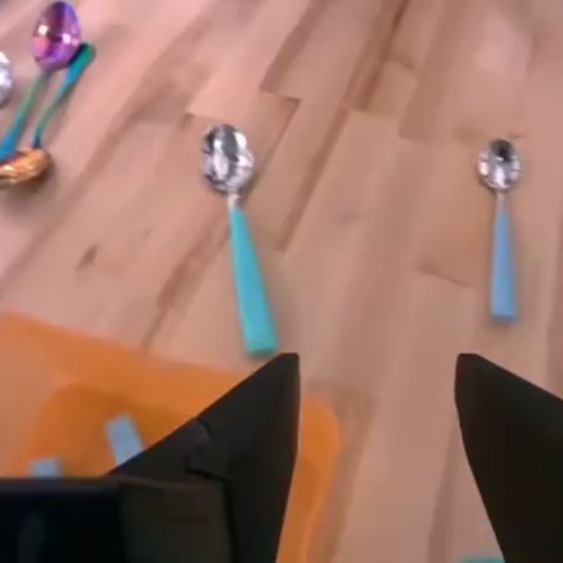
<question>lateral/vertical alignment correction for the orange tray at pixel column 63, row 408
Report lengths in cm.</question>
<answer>left by 16.5 and down by 10.8</answer>
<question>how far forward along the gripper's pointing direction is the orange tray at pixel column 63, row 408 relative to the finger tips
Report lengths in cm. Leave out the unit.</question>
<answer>14.9</answer>
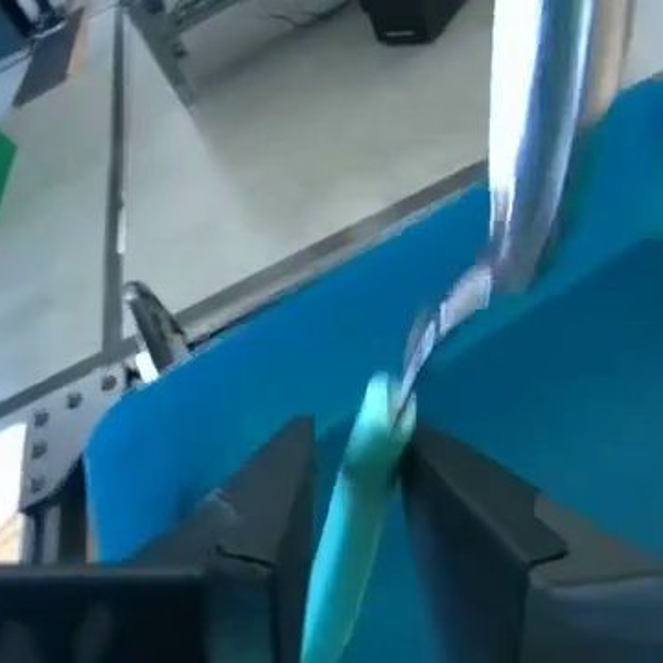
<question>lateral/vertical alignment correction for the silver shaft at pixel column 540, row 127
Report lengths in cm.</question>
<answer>right by 2.1 and up by 5.4</answer>
